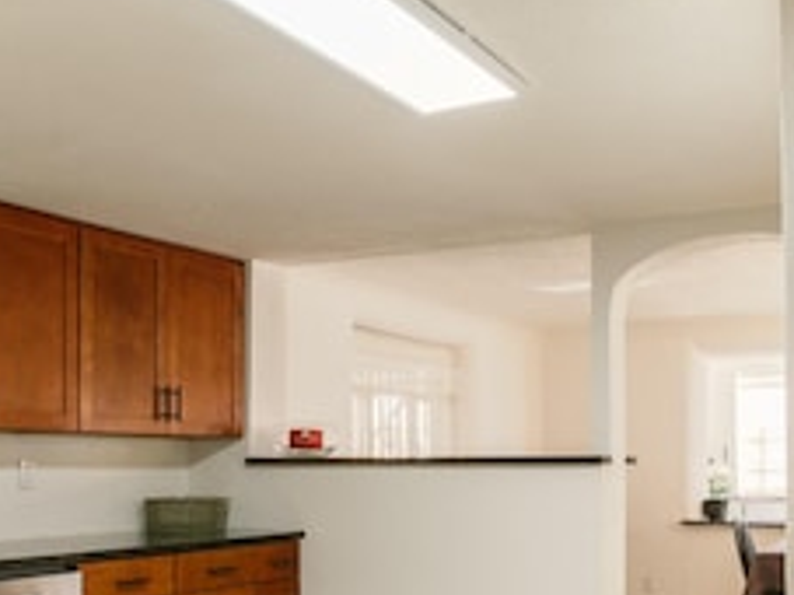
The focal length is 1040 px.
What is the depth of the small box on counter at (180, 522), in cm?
454.3
